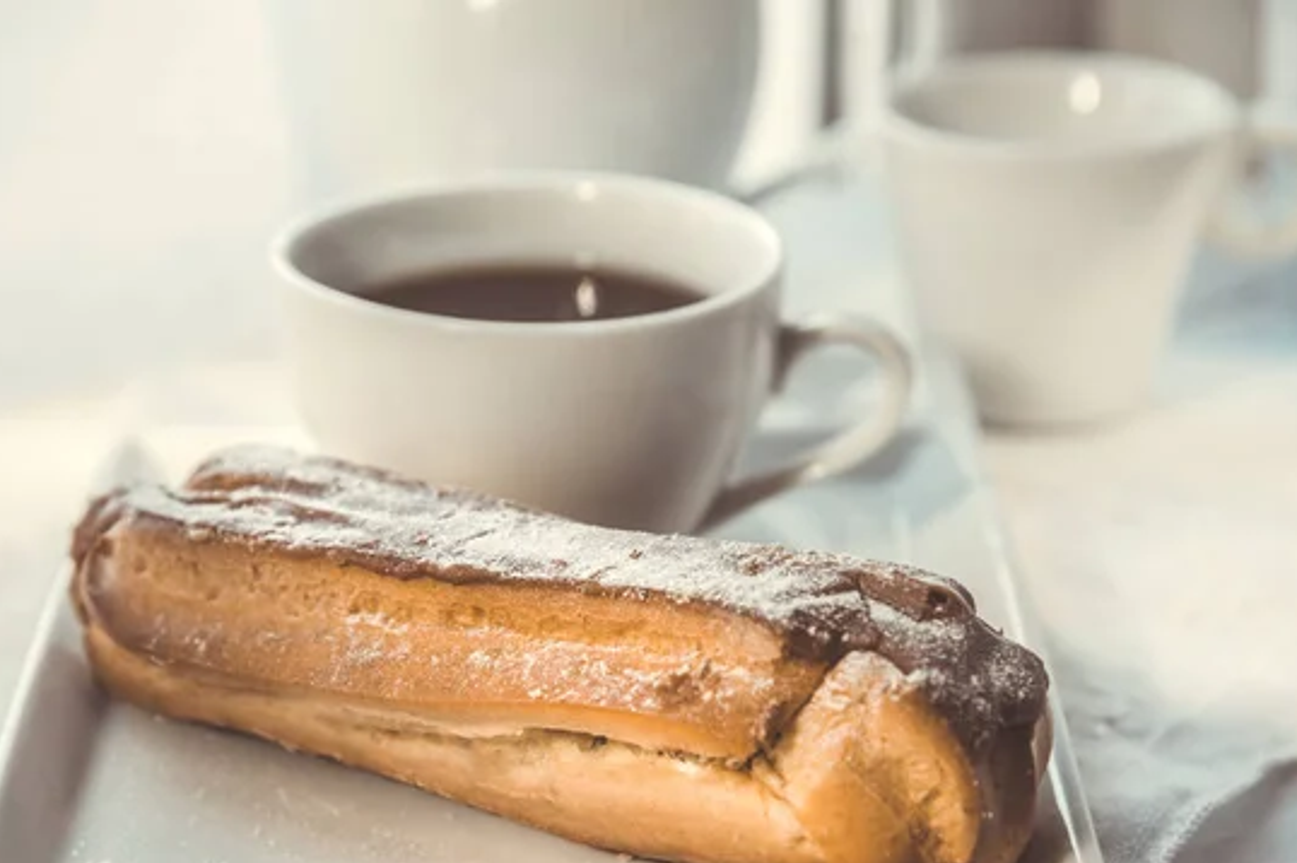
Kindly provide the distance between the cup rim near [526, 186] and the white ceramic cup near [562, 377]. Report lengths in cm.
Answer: 7.1
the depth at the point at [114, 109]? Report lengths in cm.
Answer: 56.5
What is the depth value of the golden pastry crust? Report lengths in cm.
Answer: 38.0
